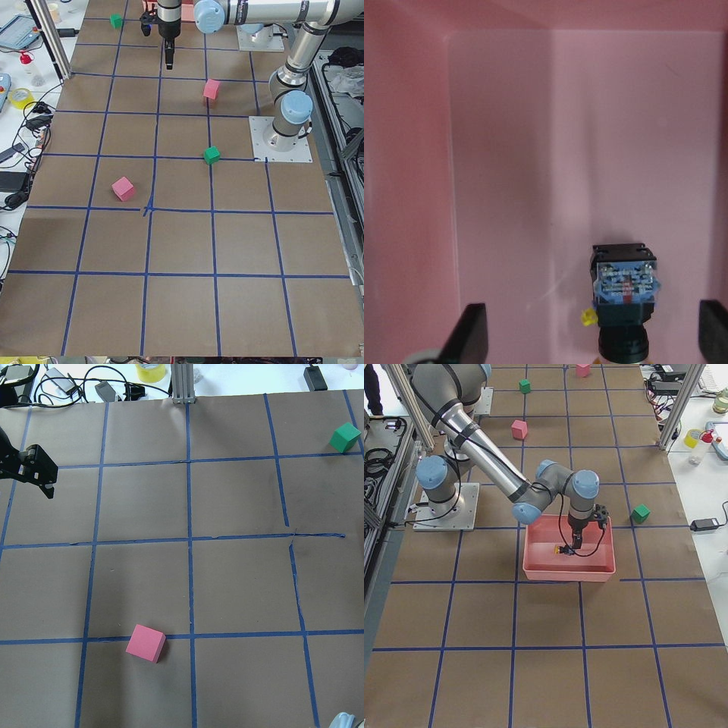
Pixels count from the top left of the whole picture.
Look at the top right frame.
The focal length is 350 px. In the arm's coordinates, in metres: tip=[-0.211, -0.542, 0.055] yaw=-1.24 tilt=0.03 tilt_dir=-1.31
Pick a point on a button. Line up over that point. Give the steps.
Button: pixel (623, 299)
Where the gripper would land: (582, 268)
Error right in the image ≈ 0.020 m
Error up in the image ≈ -0.008 m
Image right, in the arm's axes = (cos(yaw), sin(yaw)) = (cos(-1.24), sin(-1.24)) = (0.325, -0.946)
Image up, in the arm's axes = (-sin(yaw), cos(yaw)) = (0.946, 0.325)
Move = error right · image right + error up · image up = 0.020 · (0.325, -0.946) + (-0.008) · (0.946, 0.325) = (-0.001, -0.022) m
Goal = tip + move = (-0.211, -0.542) + (-0.001, -0.022) = (-0.212, -0.564) m
Length of the move = √((-0.001)² + (-0.022)²) = 0.022 m
Lined up before moving (within 0.02 m)? 0.022 ≥ 0.02, so no
